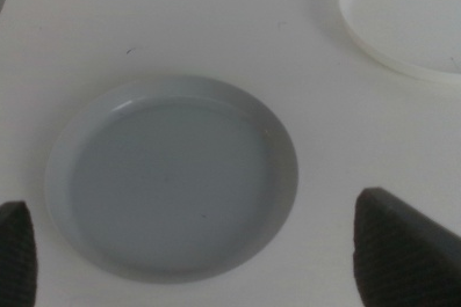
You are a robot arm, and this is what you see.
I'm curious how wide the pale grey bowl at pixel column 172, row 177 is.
approximately 7.5 inches
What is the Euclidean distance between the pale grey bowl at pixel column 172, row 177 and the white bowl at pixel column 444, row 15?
approximately 13.1 inches
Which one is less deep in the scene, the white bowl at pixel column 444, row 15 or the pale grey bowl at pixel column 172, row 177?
the pale grey bowl
